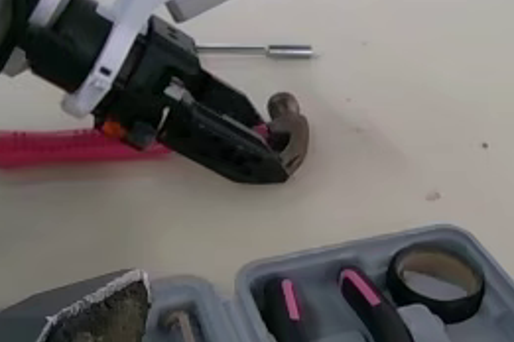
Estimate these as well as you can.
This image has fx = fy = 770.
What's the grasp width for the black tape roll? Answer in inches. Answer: Approximately 1.7 inches
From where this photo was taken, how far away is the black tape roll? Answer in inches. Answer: Approximately 13.8 inches
